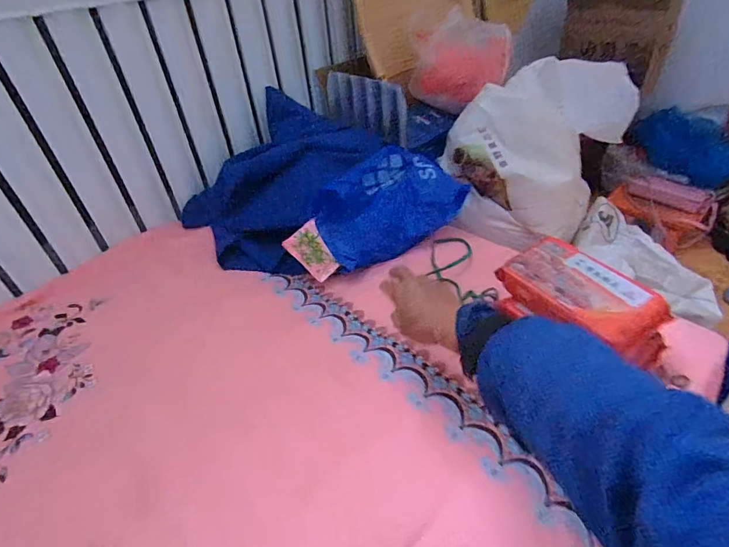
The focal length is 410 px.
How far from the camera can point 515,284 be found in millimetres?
576

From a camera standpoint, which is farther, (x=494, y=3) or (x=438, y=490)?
(x=494, y=3)

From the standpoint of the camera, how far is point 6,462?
1.786 feet

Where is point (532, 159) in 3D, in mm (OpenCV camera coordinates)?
(354, -240, 858)

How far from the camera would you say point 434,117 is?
41.58 inches

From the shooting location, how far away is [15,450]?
21.94 inches

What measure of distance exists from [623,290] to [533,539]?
322mm

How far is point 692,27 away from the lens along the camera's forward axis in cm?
135.6

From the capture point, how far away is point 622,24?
133.6cm

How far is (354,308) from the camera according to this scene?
697 millimetres

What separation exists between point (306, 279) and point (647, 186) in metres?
1.32

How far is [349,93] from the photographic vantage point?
977 millimetres

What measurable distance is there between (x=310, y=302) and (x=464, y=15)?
0.81 m

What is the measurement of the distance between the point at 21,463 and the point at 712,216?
1.85m

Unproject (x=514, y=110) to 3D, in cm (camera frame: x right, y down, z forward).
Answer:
(32.8, -35.7, 89.4)

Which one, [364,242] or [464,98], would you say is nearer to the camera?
[364,242]

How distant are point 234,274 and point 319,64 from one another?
0.58 metres

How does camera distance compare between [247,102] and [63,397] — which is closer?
[63,397]

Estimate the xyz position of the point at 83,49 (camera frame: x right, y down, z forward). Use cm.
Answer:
(-46.6, -37.2, 70.1)

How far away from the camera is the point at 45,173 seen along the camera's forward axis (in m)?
0.77

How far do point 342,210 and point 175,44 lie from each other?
46.0cm

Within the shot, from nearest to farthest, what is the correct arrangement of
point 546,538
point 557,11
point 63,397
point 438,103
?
1. point 546,538
2. point 63,397
3. point 438,103
4. point 557,11

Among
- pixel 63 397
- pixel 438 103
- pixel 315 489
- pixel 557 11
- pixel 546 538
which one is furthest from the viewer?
pixel 557 11
